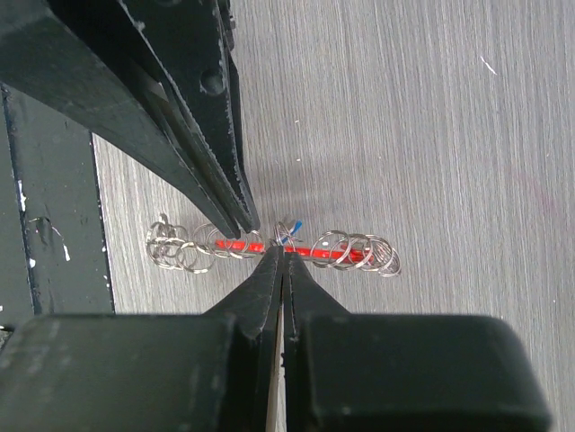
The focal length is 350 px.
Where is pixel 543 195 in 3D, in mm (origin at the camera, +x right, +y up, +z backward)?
(264, 21, -362)

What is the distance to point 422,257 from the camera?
0.34 meters

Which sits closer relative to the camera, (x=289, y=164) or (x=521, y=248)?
(x=289, y=164)

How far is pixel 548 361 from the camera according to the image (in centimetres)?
37.2

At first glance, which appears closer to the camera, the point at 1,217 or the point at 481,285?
the point at 1,217

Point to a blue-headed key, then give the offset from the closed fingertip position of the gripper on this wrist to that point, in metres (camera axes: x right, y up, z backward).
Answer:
[292,224], offset (0.006, 0.010, -0.167)

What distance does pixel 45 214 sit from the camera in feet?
0.94

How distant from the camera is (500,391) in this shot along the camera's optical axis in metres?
0.03

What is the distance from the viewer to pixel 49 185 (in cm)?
28.5

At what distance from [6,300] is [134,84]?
0.28 metres

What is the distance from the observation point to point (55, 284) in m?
0.29

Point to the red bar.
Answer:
(316, 253)

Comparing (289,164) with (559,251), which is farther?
(559,251)

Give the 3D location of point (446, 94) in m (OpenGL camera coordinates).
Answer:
(0.152, 0.118, -0.339)

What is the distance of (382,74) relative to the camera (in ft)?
1.07

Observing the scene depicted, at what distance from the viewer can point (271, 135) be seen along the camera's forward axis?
12.33 inches

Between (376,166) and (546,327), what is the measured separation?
0.26 m

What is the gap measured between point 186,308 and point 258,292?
0.24 metres

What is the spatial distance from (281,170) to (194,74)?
8.50 inches
